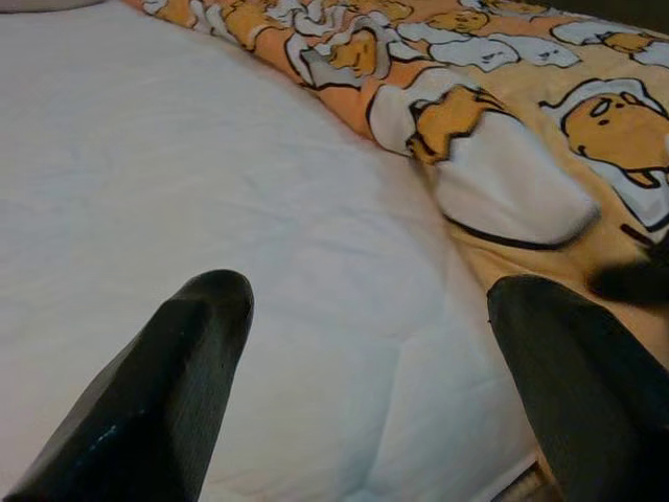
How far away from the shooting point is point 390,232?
321 millimetres

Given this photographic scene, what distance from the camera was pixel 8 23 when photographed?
77.5 cm

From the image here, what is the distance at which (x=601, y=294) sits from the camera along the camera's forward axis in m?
0.25

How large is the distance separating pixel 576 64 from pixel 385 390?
0.45 meters

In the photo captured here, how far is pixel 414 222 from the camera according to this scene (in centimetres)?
32.7

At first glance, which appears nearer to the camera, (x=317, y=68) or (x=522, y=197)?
(x=522, y=197)

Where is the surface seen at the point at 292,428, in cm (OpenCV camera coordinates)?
(-2.5, 9.3, 22.8)

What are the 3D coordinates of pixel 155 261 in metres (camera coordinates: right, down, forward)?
(-0.134, 0.004, 0.306)

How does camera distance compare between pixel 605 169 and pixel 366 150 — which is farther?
pixel 366 150

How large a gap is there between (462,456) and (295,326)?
0.404 ft

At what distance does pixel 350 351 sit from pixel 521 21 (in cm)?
58.9

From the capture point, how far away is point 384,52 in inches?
18.05

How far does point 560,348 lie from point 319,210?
27.8 cm

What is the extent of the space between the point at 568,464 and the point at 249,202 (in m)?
0.31

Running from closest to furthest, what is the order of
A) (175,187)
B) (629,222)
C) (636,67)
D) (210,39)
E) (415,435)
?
(415,435)
(629,222)
(175,187)
(636,67)
(210,39)

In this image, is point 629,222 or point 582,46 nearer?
point 629,222

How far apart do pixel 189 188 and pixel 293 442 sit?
239 millimetres

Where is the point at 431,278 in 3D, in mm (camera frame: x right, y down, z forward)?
(63, 16, 289)

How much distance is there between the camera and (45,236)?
32.9 centimetres

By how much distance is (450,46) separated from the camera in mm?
537

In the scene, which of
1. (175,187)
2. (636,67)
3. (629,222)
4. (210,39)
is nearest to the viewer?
(629,222)

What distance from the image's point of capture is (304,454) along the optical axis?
22.2 cm

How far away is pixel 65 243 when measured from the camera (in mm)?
324
